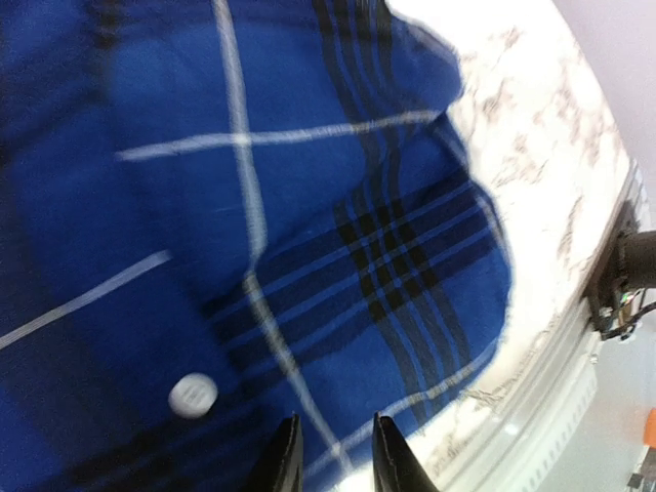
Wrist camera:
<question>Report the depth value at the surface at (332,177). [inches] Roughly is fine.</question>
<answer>4 inches</answer>
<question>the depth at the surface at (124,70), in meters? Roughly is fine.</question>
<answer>0.08 meters</answer>
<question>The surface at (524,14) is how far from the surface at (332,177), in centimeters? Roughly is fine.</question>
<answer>34 centimeters</answer>
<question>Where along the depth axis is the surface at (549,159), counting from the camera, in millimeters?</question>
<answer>237 millimeters</answer>
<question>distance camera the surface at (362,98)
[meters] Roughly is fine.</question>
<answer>0.11 meters</answer>
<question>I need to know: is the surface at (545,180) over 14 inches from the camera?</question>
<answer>Nope</answer>
